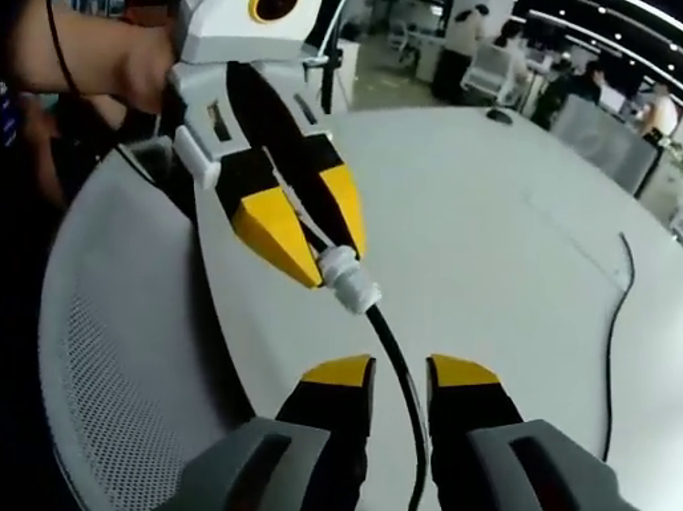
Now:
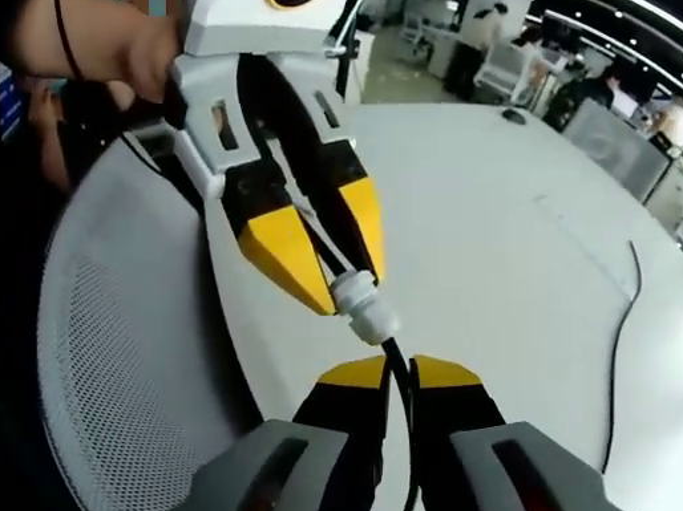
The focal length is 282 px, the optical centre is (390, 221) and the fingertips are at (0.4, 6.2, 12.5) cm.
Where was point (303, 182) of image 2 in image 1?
[287, 173]
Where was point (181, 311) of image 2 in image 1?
[175, 315]
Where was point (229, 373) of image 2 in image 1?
[221, 374]
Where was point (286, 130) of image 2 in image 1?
[271, 126]
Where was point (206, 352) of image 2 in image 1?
[199, 355]
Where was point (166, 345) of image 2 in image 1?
[161, 347]
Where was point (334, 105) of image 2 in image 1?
[311, 105]
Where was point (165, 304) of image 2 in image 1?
[160, 308]
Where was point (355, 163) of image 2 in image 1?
[332, 153]
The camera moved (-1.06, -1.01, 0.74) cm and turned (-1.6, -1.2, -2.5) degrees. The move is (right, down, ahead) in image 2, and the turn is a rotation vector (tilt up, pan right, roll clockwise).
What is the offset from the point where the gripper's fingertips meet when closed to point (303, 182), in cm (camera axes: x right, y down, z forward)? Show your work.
Match in image 1: (287, 173)
Lens distortion: too large to triangulate
Depth by eye ≈ 13.6 cm
Right of the camera ≈ -4.4 cm
Down from the camera ≈ -2.0 cm
Offset = (right, down, depth) - fingertips = (-4.4, -2.0, 13.6) - (0.4, 6.2, 12.5) = (-4.8, -8.2, 1.1) cm
Would the fingertips close on that exact spot? no
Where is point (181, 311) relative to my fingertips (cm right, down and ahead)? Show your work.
Match in image 1: (175, 315)
Lens distortion: noticeable, but triangulation still works here
Corrected for the turn = (175, 315) rotated by (1.6, 1.2, 2.5) degrees = (182, 296)
Shift in y = 296 - 311 = -15 px
Pixels from centre = 296 - 221 = 75 px
Depth = (focal length * move down - pixels from centre * move ahead) / shift = (282 * (-1.01) - 75 * 0.74) / (-15) = (-284.82 - 55.5) / (-15) = -340.32 / (-15) = 22.7 cm
Right of the camera ≈ -22.2 cm
Down from the camera ≈ 9.6 cm
Offset = (right, down, depth) - fingertips = (-22.2, 9.6, 22.7) - (0.4, 6.2, 12.5) = (-22.6, 3.4, 10.2) cm
Would the fingertips close on that exact spot? no
